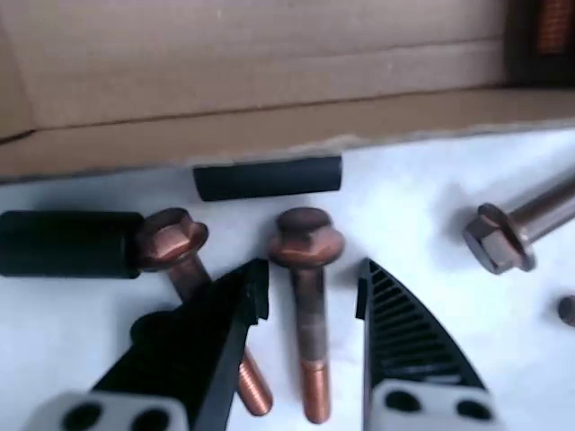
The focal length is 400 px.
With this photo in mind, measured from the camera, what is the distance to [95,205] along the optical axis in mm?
121

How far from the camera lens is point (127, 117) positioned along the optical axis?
11.1 cm

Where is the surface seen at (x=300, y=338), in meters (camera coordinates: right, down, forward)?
(0.004, 0.040, 0.132)

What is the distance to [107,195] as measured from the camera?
0.394ft

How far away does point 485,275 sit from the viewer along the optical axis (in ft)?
0.429

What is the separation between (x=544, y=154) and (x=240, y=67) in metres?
0.089

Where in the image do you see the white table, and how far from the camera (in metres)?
(422, 202), 0.122 metres

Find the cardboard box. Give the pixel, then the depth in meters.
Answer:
[270, 63], 0.106 meters

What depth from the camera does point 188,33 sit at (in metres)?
0.104

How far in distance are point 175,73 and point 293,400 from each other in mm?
118

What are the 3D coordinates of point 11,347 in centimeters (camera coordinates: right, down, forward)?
(-9.3, 4.4, 13.7)

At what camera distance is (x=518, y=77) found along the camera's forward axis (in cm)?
10.7

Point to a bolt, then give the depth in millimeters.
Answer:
(307, 345), 131 millimeters

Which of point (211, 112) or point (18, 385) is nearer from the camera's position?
point (211, 112)

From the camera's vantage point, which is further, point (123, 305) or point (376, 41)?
point (123, 305)

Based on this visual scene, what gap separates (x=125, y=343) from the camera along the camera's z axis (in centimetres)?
13.9

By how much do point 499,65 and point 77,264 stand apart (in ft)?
0.397

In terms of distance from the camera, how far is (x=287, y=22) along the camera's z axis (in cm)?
10.3

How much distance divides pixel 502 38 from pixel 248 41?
2.56 inches

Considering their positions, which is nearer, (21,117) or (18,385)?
(21,117)
